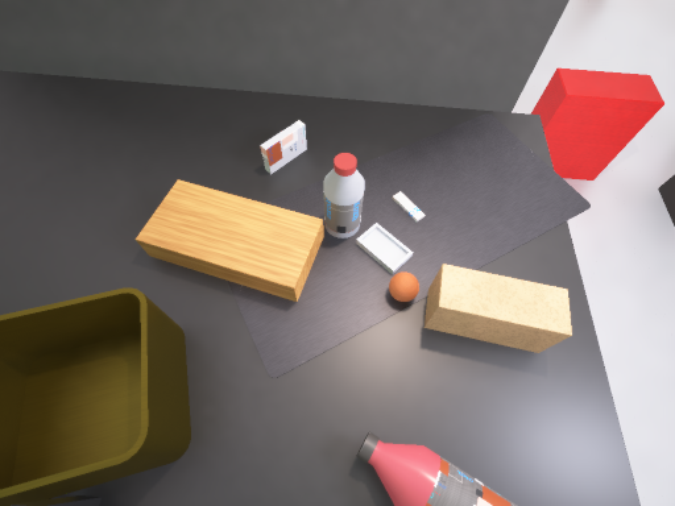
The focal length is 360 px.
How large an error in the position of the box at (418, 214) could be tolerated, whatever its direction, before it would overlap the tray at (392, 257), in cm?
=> 6
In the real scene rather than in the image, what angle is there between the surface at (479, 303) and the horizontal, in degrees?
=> 0
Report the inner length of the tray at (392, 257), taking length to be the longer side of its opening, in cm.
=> 7
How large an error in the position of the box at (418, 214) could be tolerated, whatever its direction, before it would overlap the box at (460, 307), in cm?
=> 12
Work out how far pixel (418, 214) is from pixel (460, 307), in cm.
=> 21
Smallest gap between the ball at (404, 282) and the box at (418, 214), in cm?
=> 11
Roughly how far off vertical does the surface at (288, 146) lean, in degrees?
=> 0
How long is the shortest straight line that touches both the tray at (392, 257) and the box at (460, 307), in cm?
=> 5
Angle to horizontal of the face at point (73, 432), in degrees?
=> 0
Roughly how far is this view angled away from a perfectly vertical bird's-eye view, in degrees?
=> 30
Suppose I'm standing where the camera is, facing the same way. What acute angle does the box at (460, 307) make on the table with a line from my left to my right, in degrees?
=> 13
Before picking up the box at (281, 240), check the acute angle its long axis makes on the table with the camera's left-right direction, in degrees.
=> 18
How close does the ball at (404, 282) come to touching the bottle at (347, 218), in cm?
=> 10
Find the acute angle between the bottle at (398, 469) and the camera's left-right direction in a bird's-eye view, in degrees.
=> 31
